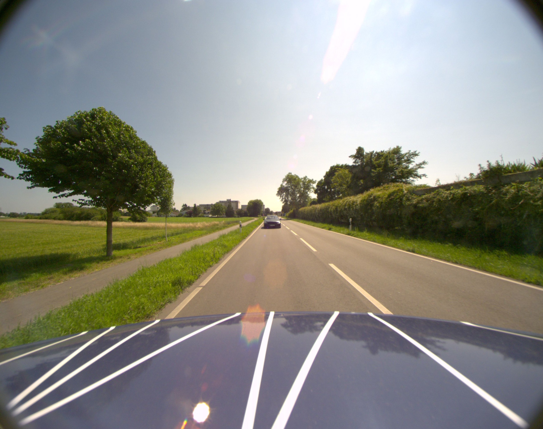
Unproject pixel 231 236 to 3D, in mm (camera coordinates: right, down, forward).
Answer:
(-2826, 1372, 13156)

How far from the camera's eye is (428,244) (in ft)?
26.0

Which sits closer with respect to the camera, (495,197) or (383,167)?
(495,197)

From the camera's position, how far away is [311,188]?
62327 mm

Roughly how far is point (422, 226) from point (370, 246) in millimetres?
2813

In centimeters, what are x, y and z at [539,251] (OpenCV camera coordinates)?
(710, 92, 507)

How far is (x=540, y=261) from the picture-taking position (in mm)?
5266

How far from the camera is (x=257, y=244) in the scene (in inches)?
411

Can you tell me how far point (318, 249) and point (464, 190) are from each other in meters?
6.16

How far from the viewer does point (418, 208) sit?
933 centimetres

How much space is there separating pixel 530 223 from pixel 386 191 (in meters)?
9.67

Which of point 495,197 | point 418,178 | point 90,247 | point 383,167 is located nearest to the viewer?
point 495,197

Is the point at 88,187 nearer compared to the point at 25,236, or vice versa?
the point at 88,187

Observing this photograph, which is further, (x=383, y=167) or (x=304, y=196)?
(x=304, y=196)

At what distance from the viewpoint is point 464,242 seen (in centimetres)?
757

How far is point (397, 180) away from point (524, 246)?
76.6 ft

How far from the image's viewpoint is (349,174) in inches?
1254

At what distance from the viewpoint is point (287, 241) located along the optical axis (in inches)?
447

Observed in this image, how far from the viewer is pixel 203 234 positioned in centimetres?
2180

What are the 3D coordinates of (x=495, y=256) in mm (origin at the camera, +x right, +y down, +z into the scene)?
(6810, 1219, 5811)

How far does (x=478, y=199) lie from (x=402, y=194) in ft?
14.7

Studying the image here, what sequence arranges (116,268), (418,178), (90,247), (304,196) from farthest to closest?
1. (304,196)
2. (418,178)
3. (90,247)
4. (116,268)

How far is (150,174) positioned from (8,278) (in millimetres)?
7494
